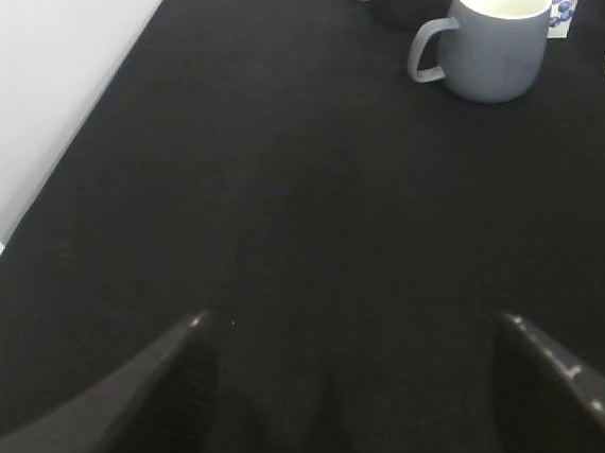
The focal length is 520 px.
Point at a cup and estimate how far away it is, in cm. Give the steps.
Location: (494, 30)
Opposite edges: (442, 19), (542, 53)
Apparent size = sqrt((542 - 442)**2 + (53 - 19)**2) = 106 px
Actual size ~ 8.8 cm
Depth = focal length * actual size / apparent size = 520 * 8.8 / 106 = 43.2 cm
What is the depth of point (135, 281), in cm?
33.7
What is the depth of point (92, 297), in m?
0.330
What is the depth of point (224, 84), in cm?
47.8
